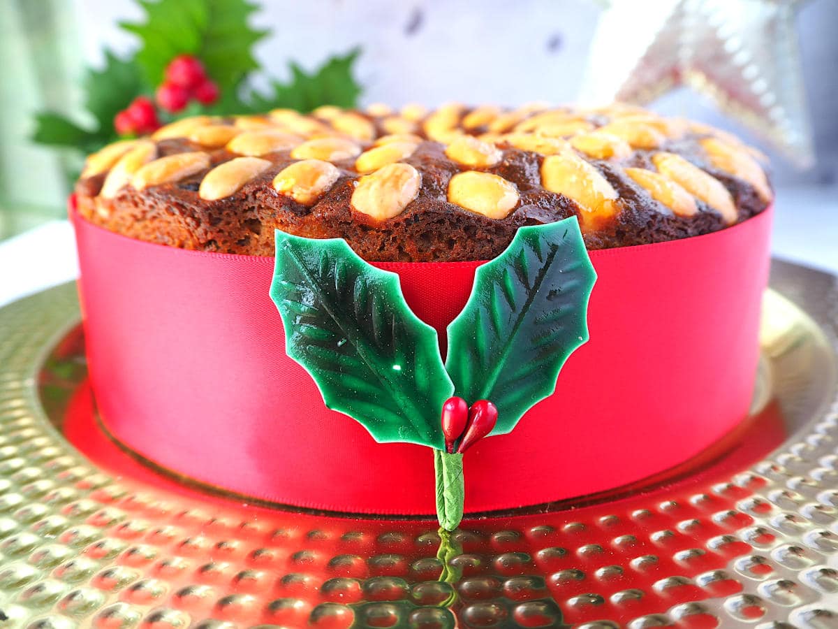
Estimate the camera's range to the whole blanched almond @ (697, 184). 10.2 in
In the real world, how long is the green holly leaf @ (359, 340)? 2.0 in
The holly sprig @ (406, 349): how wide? 2.3 in
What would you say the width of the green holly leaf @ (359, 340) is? 0.9 in
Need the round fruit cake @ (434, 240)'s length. 5.6 in
